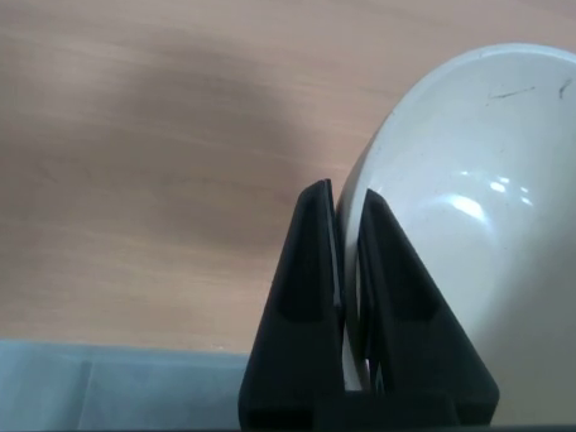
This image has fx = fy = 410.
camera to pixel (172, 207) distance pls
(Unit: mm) 308mm
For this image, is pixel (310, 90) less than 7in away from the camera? No
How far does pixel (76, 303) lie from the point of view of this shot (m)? 0.276m
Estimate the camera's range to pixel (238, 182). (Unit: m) 0.325m
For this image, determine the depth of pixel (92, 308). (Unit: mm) 277mm
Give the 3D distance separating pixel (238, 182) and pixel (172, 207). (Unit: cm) 5.3cm
